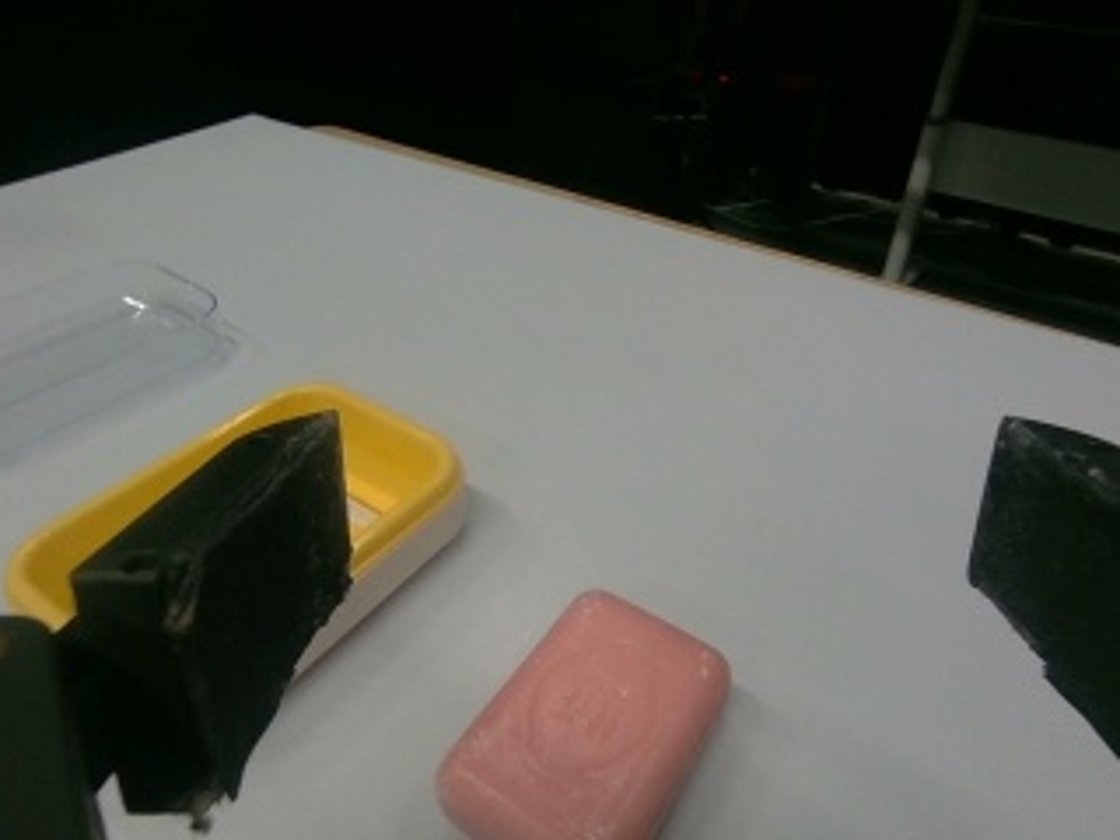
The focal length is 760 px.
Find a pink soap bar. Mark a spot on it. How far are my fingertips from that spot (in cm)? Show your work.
Where the fingertips would meet: at (643, 463), depth ≈ 11.2 cm
Pink soap bar: at (572, 761), depth ≈ 19.1 cm
Ahead = object depth − fingertip depth = 19.1 − 11.2 = 7.9 cm
Right of the fingertips ≈ -1.2 cm
Down from the fingertips ≈ 8.0 cm
Total distance = √(ahead² + right² + down²) = √(7.9² + (-1.2)² + 8.0²) = 11.3 cm
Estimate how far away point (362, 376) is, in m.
0.376
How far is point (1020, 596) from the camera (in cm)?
8.4
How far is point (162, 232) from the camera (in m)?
0.505
